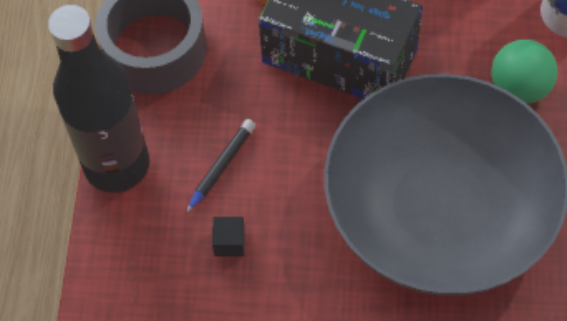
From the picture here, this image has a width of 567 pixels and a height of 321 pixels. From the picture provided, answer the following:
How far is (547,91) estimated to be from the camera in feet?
3.599

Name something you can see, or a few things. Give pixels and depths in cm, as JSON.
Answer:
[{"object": "pen", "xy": [222, 162], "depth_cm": 109.9}, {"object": "bowl", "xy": [446, 184], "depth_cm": 109.0}]

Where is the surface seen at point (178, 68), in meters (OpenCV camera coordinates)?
(-0.094, -0.082, 1.118)

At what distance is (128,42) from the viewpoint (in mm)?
1170

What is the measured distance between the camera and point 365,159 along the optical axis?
1089 mm

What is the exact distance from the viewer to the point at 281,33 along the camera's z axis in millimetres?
1093

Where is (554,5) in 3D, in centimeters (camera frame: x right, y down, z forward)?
(24.3, -13.9, 112.9)

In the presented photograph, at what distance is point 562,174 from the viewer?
3.410ft

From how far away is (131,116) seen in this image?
101.8 cm

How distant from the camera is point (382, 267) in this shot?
3.387 feet

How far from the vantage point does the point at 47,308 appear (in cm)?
205.8
